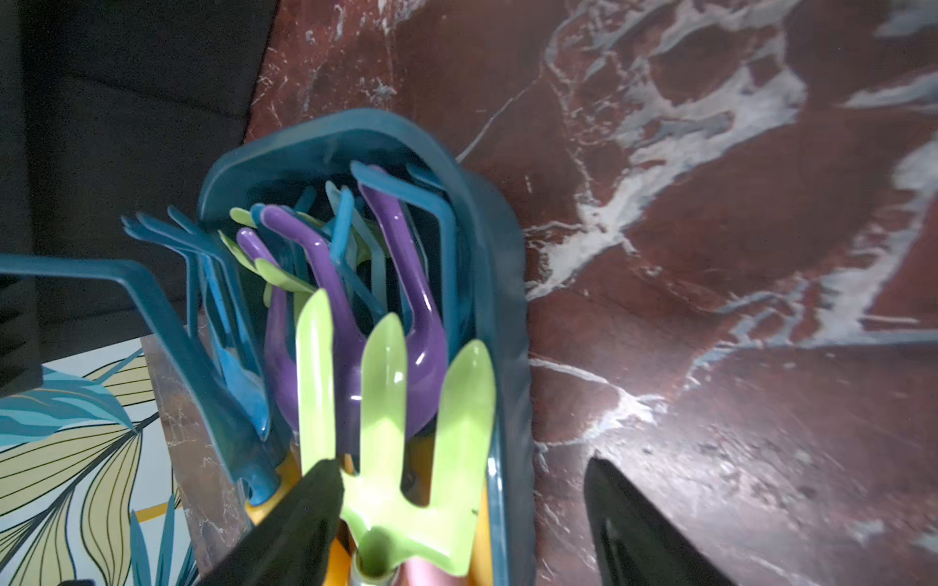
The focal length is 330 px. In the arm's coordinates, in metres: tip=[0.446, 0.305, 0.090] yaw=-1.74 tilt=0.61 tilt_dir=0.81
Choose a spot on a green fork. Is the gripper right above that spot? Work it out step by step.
Green fork: at (398, 530)
Where the gripper would land: (468, 469)
Error right in the picture ~ -0.024 m
Error up in the picture ~ -0.026 m
Picture right, in the arm's axes = (cos(yaw), sin(yaw)) = (cos(-1.74), sin(-1.74)) = (-0.168, -0.986)
Picture up, in the arm's axes = (-sin(yaw), cos(yaw)) = (0.986, -0.168)
Move = error right * picture right + error up * picture up = -0.024 * (-0.168, -0.986) + (-0.026) * (0.986, -0.168) = (-0.022, 0.028) m
New position = tip + move = (0.446, 0.305) + (-0.022, 0.028) = (0.424, 0.333) m
Distance to move = sqrt((-0.022)**2 + 0.028**2) = 0.036 m
Lined up (within 0.02 m)? 0.036 >= 0.02, so no
